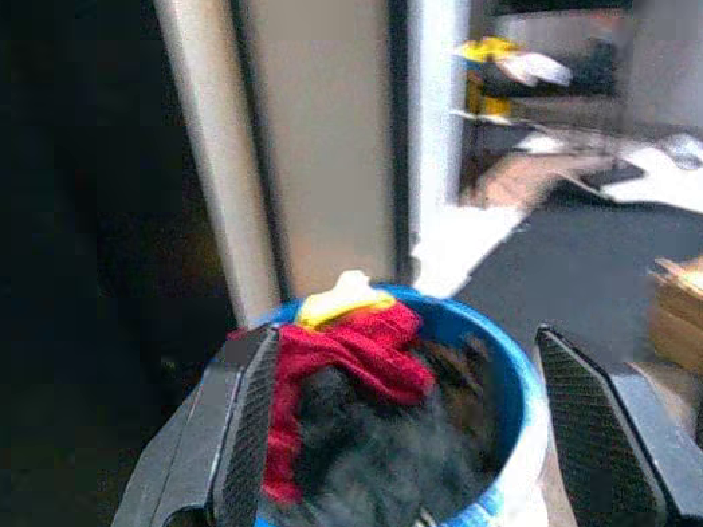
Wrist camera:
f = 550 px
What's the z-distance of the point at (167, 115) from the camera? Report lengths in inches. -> The camera is 18.1 inches from the point at (167, 115).
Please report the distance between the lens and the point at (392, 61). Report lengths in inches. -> Maybe 43.9 inches.
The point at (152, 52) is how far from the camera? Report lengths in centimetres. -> Somewhere near 43.1 centimetres.
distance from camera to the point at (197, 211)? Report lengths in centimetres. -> Somewhere near 52.5 centimetres.
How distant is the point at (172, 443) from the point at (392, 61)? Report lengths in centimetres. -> Approximately 113.5 centimetres.
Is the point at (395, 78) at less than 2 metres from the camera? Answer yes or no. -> yes
